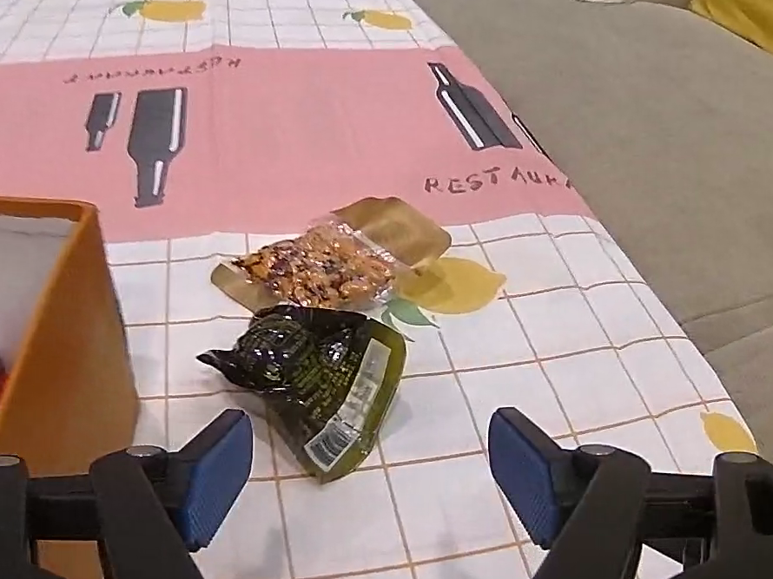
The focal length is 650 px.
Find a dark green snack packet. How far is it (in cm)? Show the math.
Location: (325, 371)
Opposite edges: (264, 310), (378, 429)
Size in pixels = sqrt((378 - 264)^2 + (429 - 310)^2) = 165 px
Real size: about 8.1 cm
Depth = focal length * real size / size in pixels = 650 * 8.1 / 165 = 31.9 cm
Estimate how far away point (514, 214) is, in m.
0.432
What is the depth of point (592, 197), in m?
0.483
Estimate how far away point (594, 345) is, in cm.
34.9
